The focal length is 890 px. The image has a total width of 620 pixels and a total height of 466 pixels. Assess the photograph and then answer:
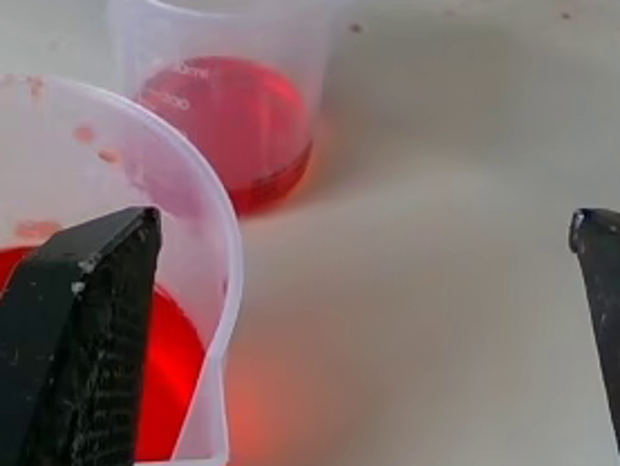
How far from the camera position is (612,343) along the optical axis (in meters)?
0.095

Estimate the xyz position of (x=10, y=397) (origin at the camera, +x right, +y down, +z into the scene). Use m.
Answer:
(-0.022, 0.012, 0.065)

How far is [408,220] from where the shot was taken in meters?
0.305

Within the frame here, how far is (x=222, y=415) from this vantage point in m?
0.134

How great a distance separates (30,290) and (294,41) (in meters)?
0.194

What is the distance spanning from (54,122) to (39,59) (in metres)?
0.155

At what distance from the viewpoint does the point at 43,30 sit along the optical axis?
34.3 cm

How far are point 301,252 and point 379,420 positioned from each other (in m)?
0.063

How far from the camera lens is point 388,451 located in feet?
0.824

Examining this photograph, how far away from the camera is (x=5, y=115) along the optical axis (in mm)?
191

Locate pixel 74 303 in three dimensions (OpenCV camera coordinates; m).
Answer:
(-0.019, 0.006, 0.073)

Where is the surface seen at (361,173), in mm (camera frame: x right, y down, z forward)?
(18, -22, 315)

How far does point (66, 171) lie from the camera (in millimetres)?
201

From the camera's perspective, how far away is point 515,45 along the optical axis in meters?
0.371

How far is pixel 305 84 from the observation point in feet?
0.902
